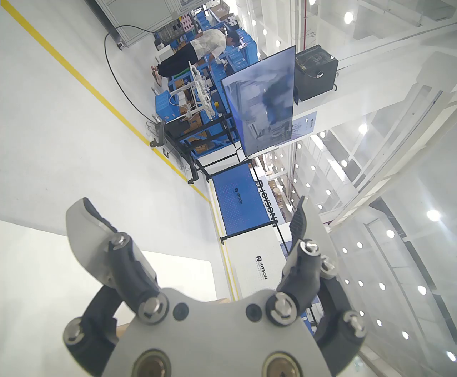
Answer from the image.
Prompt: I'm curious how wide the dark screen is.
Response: Probably around 0.80 m.

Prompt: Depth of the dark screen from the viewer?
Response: Looks like 2.15 m.

